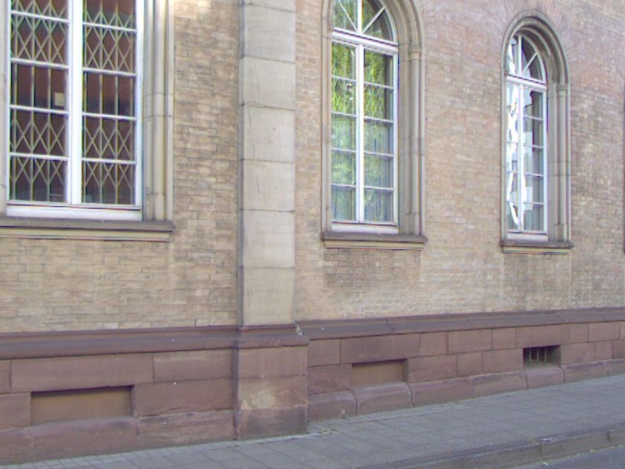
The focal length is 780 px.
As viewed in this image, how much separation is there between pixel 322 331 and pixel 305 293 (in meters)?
0.40

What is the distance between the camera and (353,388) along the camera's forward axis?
8051mm

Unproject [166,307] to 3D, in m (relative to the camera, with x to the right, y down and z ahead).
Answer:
(-1.25, 0.60, 6.58)

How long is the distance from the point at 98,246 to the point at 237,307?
133 cm

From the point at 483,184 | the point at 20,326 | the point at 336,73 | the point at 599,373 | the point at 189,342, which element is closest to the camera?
the point at 20,326

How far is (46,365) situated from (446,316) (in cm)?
481

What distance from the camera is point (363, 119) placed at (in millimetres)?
8930

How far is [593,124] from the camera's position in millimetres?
11495

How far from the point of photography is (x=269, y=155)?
23.0 ft

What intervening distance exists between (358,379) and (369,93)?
10.4ft

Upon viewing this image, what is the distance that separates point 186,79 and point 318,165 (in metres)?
1.73

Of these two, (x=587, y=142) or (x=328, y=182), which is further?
(x=587, y=142)

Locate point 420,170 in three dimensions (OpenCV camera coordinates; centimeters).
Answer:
(120, -68, 898)

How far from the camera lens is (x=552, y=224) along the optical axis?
10888 mm

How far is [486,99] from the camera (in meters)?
9.84

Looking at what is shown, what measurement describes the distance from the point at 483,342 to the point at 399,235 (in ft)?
6.01

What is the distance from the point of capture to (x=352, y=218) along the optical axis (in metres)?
8.51

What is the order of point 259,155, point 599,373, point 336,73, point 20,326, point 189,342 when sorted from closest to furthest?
1. point 20,326
2. point 189,342
3. point 259,155
4. point 336,73
5. point 599,373

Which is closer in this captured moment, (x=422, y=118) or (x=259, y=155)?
(x=259, y=155)

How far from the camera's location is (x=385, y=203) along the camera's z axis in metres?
8.99

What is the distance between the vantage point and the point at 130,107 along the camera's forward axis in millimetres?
6658

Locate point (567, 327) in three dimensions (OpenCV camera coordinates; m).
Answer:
(3.37, 1.20, 10.76)
